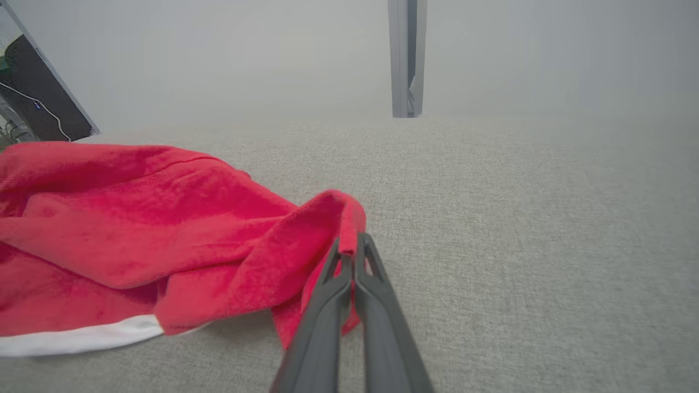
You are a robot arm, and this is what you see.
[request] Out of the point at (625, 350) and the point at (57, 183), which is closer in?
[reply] the point at (625, 350)
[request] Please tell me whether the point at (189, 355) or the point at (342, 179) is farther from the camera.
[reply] the point at (342, 179)
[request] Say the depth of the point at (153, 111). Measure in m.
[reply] 0.773 m
